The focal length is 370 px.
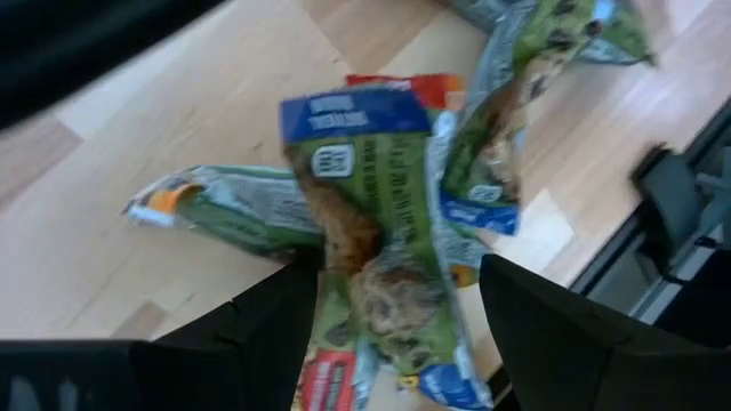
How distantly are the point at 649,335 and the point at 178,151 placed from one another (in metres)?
0.119

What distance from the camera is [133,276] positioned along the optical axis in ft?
0.361

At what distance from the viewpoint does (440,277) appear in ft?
0.300

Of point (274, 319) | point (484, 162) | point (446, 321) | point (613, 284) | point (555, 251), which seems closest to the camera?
point (274, 319)

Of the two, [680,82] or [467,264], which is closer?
[467,264]

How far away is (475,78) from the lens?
13.7 centimetres

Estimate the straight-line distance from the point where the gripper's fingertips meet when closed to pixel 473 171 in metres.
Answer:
0.047

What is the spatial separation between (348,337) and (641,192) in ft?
0.570

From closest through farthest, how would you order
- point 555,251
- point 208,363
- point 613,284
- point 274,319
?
point 208,363
point 274,319
point 555,251
point 613,284

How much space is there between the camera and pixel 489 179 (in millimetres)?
131

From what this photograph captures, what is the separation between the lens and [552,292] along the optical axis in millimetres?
78

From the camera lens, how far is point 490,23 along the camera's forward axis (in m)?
0.132

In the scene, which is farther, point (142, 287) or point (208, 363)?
point (142, 287)

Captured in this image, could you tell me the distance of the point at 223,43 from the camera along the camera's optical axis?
0.106 m

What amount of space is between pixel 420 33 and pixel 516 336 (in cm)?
10.1

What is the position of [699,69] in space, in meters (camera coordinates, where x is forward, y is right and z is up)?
(0.186, 0.169, 0.071)

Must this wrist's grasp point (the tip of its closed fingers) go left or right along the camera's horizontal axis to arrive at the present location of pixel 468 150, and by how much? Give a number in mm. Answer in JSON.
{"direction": "right", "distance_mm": 25}

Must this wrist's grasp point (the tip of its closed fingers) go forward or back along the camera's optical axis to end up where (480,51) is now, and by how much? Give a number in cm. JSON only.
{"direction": "forward", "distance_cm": 2.8}

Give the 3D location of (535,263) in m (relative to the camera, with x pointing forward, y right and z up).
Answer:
(0.171, 0.078, -0.025)

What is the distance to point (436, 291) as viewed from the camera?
0.092 m

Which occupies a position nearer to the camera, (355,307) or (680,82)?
(355,307)

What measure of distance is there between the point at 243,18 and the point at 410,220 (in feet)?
0.254

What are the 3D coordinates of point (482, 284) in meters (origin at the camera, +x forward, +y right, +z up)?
(0.105, 0.032, -0.021)

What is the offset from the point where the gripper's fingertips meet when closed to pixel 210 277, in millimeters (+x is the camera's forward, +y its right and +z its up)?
(9, -61, -3)

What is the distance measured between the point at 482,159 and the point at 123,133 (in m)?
0.111

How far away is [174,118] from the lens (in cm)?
10.6

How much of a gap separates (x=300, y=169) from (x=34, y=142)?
2.87 inches
